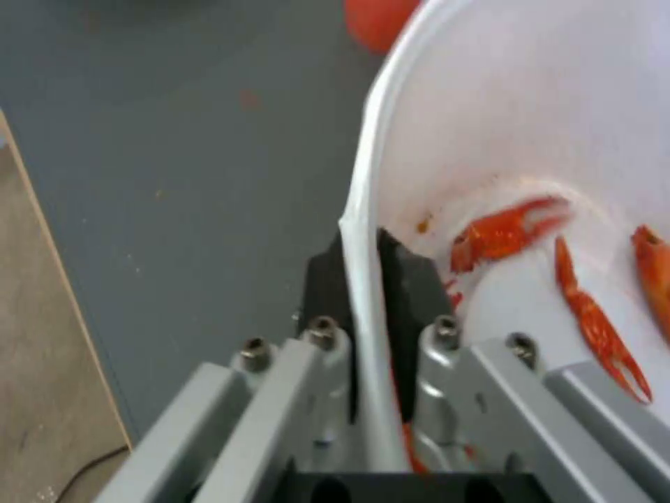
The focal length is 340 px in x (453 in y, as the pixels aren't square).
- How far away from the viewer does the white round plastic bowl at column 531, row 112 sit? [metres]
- 0.169 metres
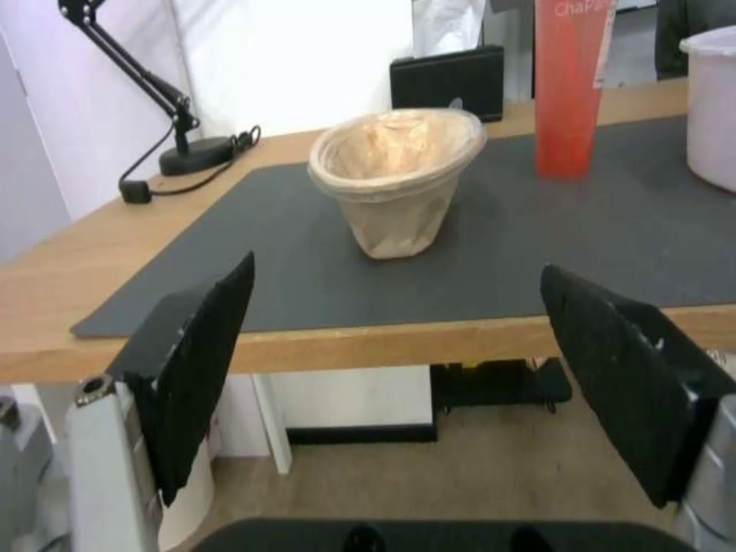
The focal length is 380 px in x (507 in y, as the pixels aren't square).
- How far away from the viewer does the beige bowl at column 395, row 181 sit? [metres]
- 0.252 metres
